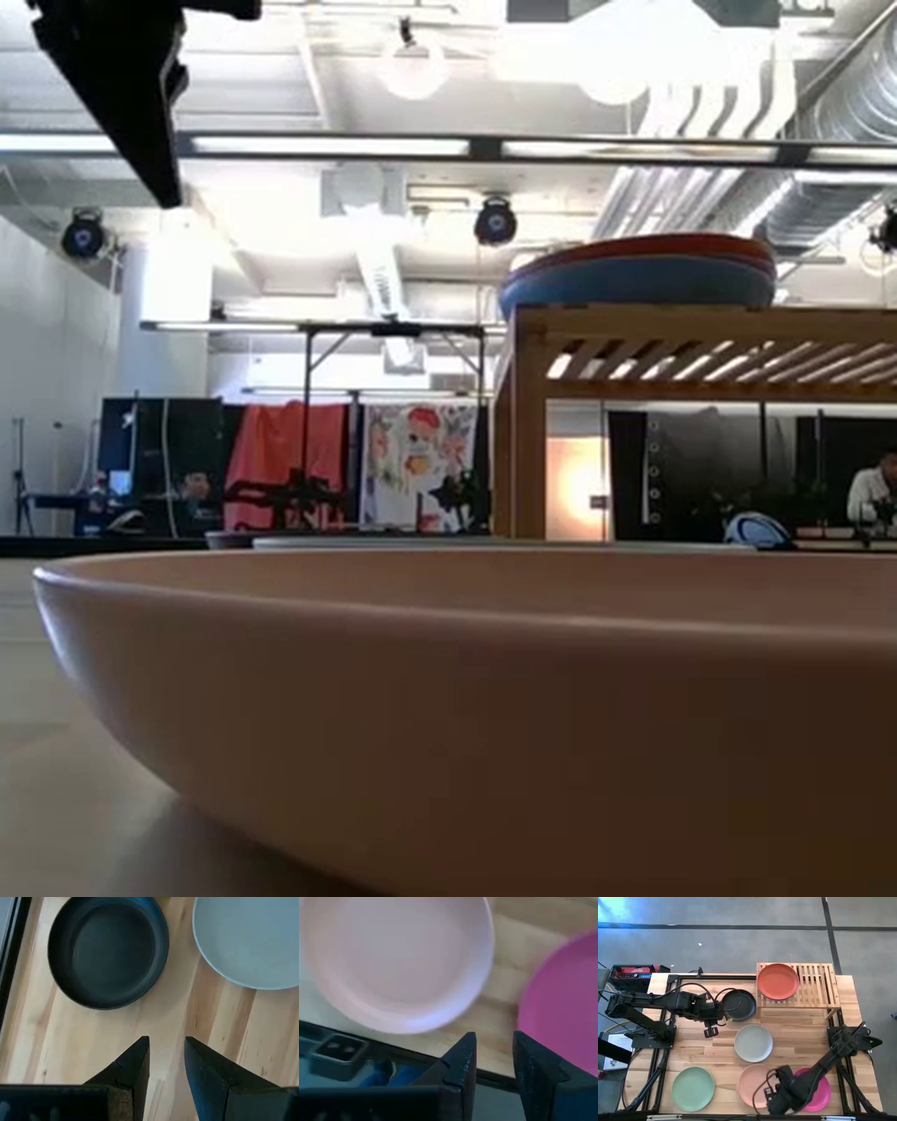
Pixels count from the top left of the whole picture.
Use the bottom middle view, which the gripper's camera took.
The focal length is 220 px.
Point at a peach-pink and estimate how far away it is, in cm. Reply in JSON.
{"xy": [395, 949], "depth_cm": 24.6}
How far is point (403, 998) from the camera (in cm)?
26.0
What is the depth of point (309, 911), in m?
0.222
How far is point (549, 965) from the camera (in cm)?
23.7
